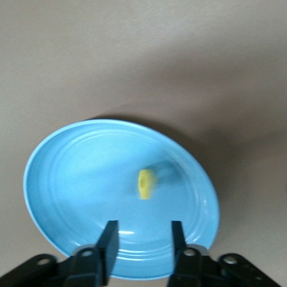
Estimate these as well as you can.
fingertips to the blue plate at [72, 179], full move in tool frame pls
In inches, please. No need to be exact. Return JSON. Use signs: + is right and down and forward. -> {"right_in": -3, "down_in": -1, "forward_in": 3}
